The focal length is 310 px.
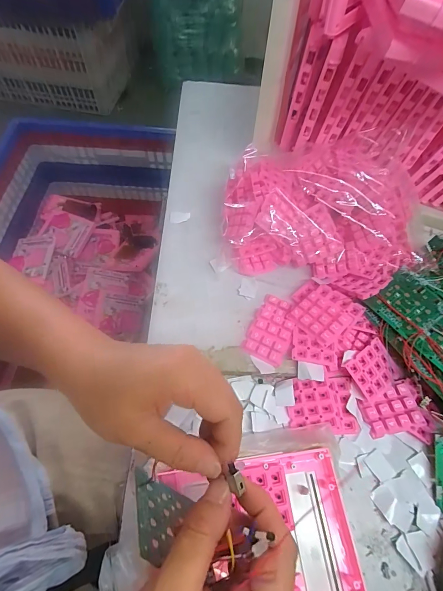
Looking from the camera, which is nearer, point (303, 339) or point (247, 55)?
point (303, 339)

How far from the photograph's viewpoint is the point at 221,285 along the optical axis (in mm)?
413

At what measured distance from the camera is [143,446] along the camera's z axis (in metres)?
0.184

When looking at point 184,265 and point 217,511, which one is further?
point 184,265

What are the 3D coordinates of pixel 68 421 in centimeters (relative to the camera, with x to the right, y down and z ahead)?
(-18.3, 15.1, 37.4)

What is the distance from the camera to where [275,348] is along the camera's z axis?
1.190 feet

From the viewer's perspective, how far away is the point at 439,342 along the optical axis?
349 millimetres

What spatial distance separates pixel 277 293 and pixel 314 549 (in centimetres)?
26.5

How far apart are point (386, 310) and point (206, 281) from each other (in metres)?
0.227

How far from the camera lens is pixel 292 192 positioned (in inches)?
16.73

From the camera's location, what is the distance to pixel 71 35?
128.4 centimetres

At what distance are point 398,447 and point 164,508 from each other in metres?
0.259

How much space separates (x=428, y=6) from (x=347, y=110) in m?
0.149

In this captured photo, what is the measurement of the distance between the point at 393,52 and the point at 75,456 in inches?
21.37

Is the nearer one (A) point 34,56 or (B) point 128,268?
(B) point 128,268

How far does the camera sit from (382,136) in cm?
42.7

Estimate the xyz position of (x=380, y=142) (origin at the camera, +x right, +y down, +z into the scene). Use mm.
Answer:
(220, -213, 432)

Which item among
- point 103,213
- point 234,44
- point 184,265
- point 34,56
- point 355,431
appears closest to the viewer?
point 355,431

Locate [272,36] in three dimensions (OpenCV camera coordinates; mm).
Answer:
(60, -302, 364)

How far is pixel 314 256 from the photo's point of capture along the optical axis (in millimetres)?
411

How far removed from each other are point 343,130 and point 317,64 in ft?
0.298

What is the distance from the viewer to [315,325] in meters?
0.359

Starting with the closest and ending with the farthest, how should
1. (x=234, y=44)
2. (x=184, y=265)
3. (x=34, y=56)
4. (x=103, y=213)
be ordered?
(x=184, y=265) → (x=103, y=213) → (x=34, y=56) → (x=234, y=44)
